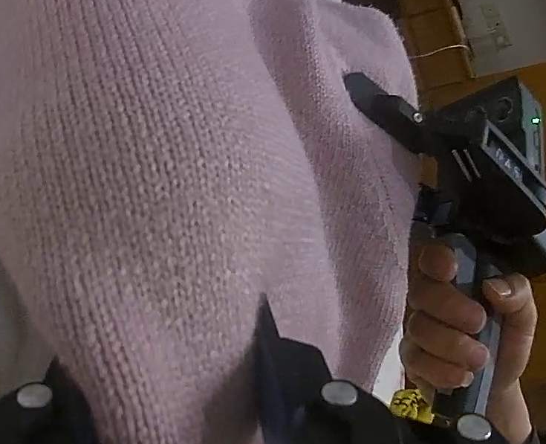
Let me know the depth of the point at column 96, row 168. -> 0.092 m
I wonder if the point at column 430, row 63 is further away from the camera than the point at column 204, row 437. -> Yes
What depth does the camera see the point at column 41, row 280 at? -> 0.084 m
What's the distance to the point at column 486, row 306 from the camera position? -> 0.266 m
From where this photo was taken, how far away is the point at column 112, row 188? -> 0.092 m
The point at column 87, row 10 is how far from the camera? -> 0.099 m
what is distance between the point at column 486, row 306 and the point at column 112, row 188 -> 0.251 m
